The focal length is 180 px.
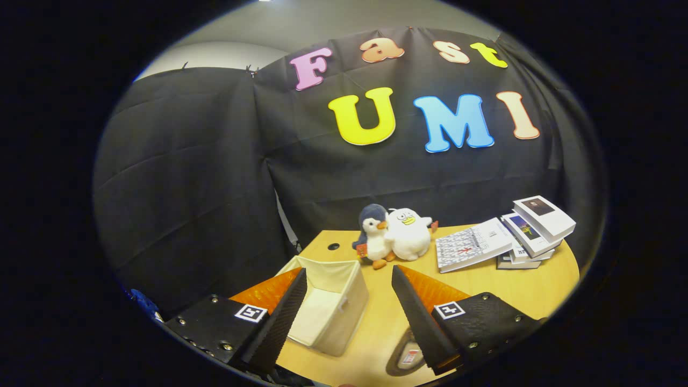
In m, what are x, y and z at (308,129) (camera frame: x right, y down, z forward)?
(-0.223, -0.449, 0.892)

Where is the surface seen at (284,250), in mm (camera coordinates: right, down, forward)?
(-428, 385, 1078)

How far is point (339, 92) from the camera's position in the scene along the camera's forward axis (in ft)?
2.523

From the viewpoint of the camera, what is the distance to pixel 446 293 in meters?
0.086

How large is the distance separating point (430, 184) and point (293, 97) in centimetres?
95.3

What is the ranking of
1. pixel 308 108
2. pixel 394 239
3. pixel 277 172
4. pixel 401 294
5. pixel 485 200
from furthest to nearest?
1. pixel 277 172
2. pixel 308 108
3. pixel 485 200
4. pixel 394 239
5. pixel 401 294

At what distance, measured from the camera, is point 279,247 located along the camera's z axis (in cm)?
104.6

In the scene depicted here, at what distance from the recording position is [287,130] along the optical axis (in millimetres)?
931

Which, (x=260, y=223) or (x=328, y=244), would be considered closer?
(x=328, y=244)

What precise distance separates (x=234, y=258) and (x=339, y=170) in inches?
31.12

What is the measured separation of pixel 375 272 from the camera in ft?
1.756

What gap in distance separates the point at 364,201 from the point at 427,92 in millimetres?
722

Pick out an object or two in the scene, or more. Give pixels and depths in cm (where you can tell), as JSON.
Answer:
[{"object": "shoe", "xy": [407, 358]}, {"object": "cream fabric storage box", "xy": [334, 307]}, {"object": "open booklet", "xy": [472, 244], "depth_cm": 43.7}, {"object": "blue-and-white plush penguin", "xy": [373, 236], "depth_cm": 55.3}, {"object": "wooden worktop", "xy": [516, 287]}, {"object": "white plush duck", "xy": [409, 233], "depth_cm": 52.6}]

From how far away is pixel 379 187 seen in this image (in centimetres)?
86.5

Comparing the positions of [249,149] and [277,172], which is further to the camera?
[277,172]

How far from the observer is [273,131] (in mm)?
964

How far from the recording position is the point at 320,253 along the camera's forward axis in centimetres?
73.4

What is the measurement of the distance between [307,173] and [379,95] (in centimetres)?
63.1
